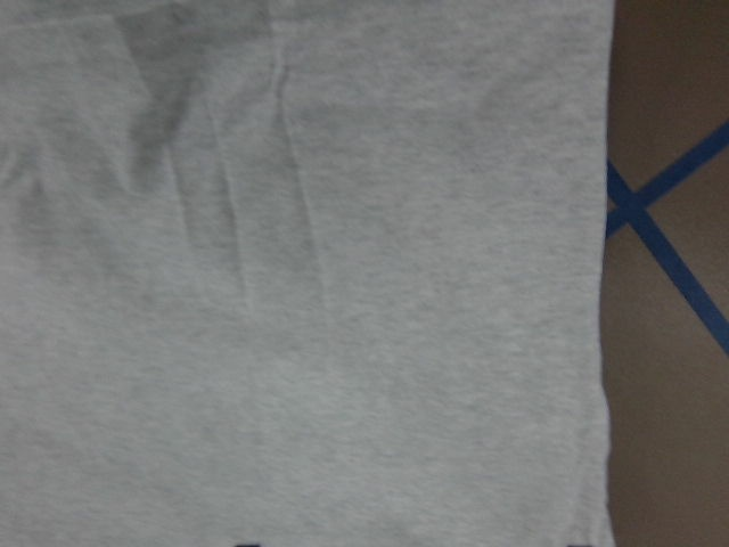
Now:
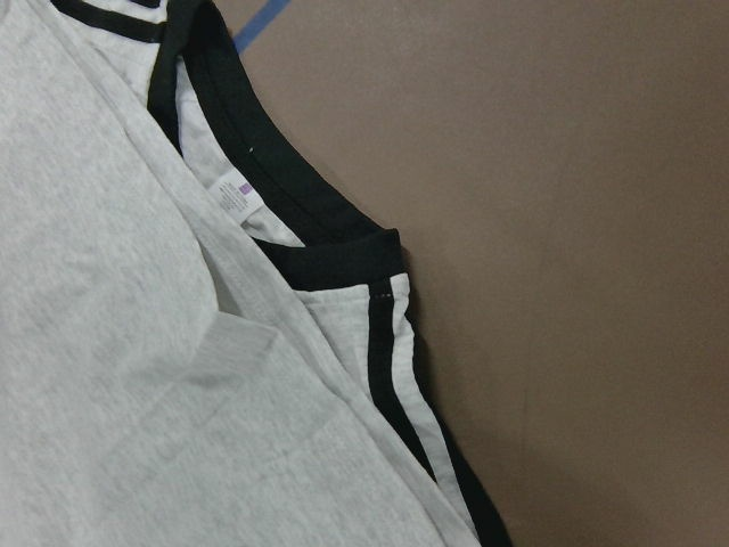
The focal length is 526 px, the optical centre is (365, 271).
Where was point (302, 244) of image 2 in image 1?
out of view
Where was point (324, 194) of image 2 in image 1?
out of view
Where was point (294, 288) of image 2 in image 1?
out of view
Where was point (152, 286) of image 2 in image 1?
out of view
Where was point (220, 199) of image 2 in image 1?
out of view
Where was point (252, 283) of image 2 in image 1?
out of view
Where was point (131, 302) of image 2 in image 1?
out of view
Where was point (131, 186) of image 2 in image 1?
out of view
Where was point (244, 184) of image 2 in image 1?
out of view
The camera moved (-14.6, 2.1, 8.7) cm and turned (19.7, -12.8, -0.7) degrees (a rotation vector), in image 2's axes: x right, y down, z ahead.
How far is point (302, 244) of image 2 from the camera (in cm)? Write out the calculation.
Same point in image 1: out of view, so can't triangulate
Depth: about 24.9 cm
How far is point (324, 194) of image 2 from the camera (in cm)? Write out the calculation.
Same point in image 1: out of view, so can't triangulate
Depth: about 24.8 cm
